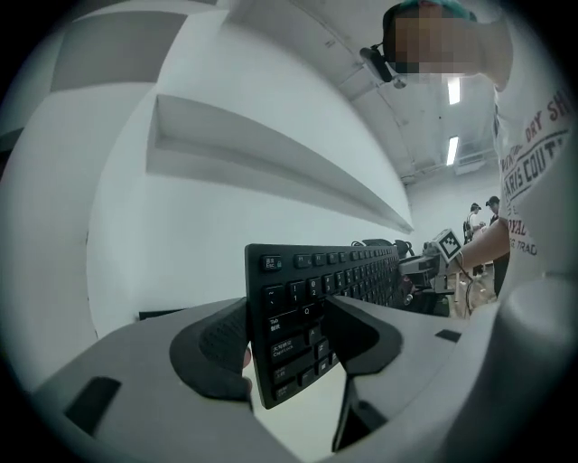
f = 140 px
The z-distance from the camera to the wall shelf @ <272, 173> is 55.2 centimetres.
Straight-line distance, point <165, 227> to the wall shelf @ <272, 173>: 43.6 centimetres.
In this photo, of point <214, 313> and point <328, 272>, the more distant one is point <328, 272>.
